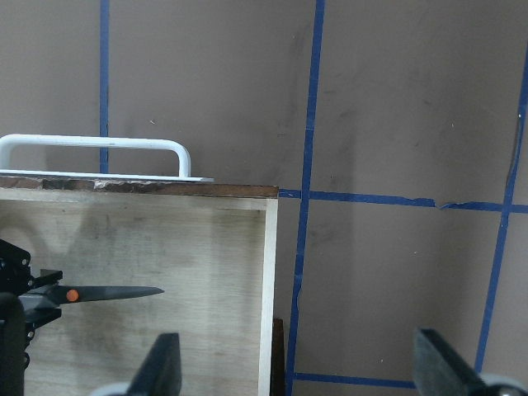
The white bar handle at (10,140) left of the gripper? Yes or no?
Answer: Yes
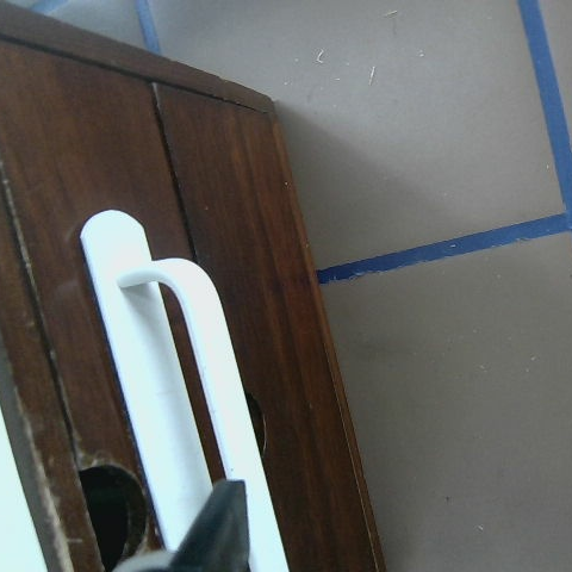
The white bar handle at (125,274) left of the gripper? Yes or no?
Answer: Yes
